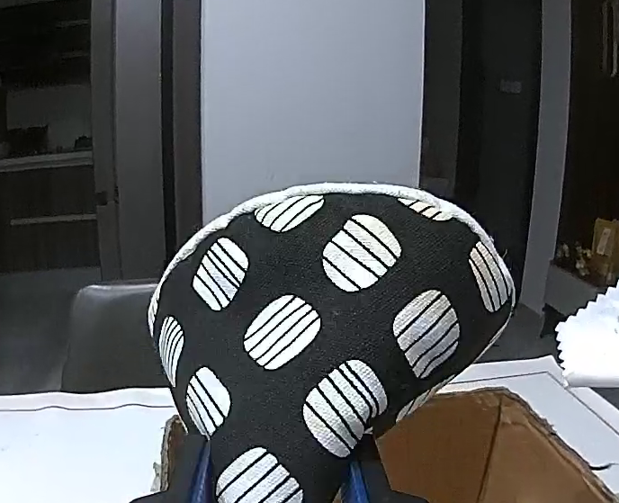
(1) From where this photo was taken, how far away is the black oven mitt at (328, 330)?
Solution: about 0.111 m
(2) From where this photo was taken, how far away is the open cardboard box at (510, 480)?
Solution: about 0.341 m
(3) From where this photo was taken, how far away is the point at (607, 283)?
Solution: about 2.180 m
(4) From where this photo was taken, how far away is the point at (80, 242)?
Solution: about 3.119 m
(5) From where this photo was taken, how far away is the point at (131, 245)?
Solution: about 1.563 m
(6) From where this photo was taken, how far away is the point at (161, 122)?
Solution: about 1.404 m
